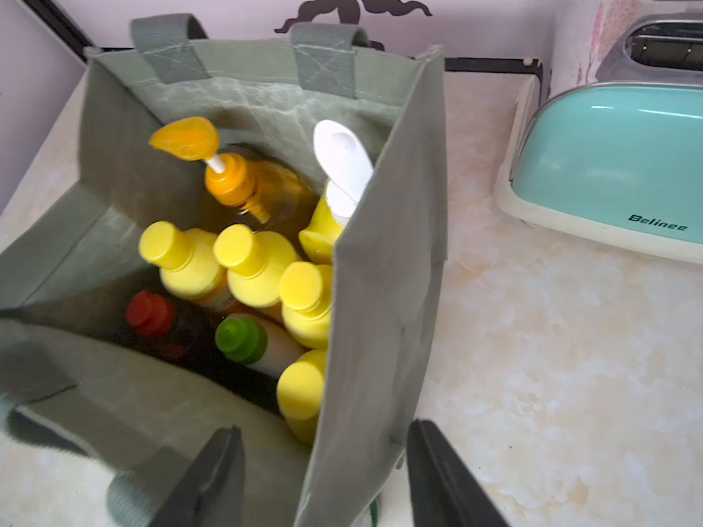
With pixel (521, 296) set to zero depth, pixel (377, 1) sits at 0.082 m.
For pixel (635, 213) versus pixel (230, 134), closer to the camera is pixel (230, 134).
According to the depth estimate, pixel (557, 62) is 0.342 m from the camera.
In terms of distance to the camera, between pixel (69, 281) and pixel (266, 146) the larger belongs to pixel (266, 146).
